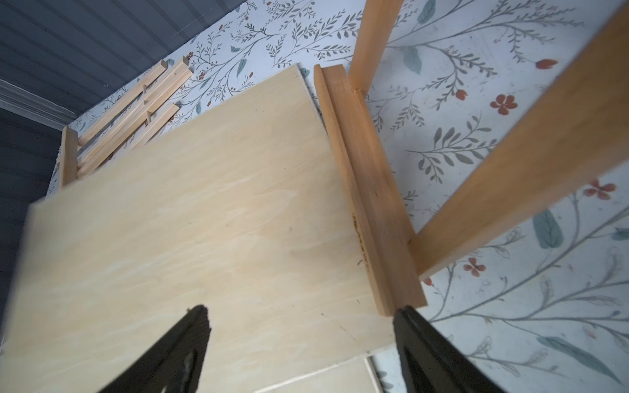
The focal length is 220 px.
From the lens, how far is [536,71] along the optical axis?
6.80 inches

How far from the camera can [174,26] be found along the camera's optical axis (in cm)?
43.5

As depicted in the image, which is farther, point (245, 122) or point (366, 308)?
point (245, 122)

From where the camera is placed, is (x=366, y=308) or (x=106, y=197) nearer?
(x=366, y=308)

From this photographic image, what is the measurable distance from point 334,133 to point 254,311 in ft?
0.554

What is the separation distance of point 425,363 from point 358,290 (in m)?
0.111

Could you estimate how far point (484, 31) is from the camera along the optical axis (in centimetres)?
19.7

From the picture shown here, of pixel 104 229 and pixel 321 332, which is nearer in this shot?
pixel 321 332

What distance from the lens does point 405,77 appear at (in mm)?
219

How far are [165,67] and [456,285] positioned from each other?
558 millimetres

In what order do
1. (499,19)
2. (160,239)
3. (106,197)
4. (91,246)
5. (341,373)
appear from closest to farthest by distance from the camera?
(341,373) < (499,19) < (160,239) < (91,246) < (106,197)

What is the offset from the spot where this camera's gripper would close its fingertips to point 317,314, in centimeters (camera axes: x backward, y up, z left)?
(-9.6, -4.8, -1.1)

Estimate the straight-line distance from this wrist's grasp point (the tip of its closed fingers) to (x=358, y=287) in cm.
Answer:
10.4

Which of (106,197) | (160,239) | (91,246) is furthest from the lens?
(106,197)

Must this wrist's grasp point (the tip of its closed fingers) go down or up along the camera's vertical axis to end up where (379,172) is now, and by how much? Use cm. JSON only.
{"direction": "up", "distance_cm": 6.4}

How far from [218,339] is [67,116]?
2.615 feet

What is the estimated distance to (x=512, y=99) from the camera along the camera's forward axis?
175 millimetres

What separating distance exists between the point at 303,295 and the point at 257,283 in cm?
4.9

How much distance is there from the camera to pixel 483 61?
0.191 meters

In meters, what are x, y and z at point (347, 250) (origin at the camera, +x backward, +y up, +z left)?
(-0.197, -0.048, -0.038)

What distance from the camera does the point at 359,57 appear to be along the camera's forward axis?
15.9cm

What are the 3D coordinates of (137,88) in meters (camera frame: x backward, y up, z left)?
(-0.448, 0.198, 0.340)

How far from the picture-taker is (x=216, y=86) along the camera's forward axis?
13.95 inches

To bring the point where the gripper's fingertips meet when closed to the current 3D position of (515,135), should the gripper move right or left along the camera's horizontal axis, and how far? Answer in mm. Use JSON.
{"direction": "right", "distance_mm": 52}

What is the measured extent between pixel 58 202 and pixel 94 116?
266 mm

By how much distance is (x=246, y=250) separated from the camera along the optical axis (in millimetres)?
230

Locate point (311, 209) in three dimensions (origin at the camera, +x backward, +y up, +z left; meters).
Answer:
(-0.219, -0.016, -0.007)
